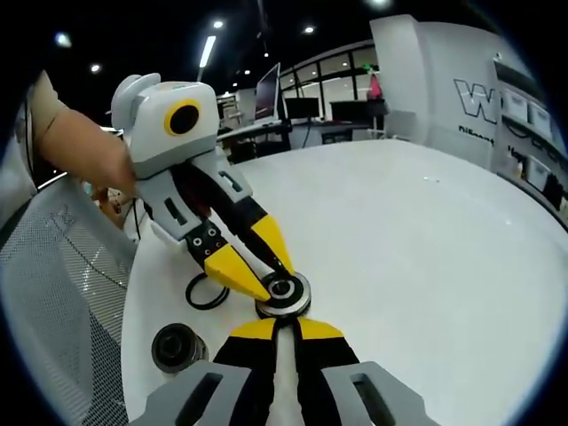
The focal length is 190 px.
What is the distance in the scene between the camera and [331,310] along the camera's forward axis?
0.429 ft

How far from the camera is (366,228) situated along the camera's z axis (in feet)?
0.70

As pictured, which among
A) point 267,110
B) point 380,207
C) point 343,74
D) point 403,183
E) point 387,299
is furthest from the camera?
point 343,74

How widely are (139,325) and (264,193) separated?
284mm

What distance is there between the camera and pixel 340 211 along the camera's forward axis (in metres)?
0.25

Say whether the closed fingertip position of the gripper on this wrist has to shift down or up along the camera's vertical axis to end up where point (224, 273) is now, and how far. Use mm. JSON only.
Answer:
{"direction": "up", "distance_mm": 31}

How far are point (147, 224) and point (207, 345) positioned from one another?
291 mm

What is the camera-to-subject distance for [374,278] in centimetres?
15.0

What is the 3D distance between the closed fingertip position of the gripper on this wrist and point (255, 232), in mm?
63

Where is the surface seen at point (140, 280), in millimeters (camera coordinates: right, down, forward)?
(-176, 67, 170)

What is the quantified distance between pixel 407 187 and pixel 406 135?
202.3 cm

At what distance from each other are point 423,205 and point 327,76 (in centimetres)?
379.0

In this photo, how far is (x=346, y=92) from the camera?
8.538 feet

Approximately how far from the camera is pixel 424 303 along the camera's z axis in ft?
0.38

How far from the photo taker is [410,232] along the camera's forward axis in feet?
0.64

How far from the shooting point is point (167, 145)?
0.306 ft

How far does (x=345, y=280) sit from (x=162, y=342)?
0.15 metres

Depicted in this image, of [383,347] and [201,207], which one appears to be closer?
[383,347]

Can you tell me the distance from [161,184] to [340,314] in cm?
16.4

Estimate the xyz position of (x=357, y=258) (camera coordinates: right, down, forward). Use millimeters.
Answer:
(70, 33, 173)

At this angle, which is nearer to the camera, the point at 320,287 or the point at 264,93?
the point at 320,287

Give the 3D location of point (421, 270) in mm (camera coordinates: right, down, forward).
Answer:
(132, 43, 145)

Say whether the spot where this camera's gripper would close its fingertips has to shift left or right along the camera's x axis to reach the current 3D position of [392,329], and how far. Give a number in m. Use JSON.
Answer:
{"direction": "right", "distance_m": 0.074}

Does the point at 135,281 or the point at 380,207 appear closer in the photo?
the point at 135,281

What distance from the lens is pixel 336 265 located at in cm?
17.0

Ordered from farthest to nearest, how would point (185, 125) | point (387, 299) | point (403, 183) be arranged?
point (403, 183), point (387, 299), point (185, 125)

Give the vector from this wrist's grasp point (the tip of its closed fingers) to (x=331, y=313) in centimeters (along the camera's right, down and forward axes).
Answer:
(3.0, 0.5, 0.3)
